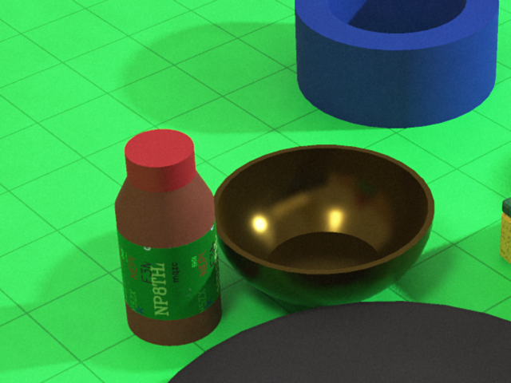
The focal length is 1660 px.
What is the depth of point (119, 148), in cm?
87.8
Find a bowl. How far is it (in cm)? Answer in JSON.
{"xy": [323, 223], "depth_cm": 80.3}
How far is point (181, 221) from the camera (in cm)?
70.7
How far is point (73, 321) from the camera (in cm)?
76.0
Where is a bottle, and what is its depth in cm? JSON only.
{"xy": [168, 241], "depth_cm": 70.9}
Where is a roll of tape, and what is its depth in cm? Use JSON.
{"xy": [396, 63], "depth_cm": 86.0}
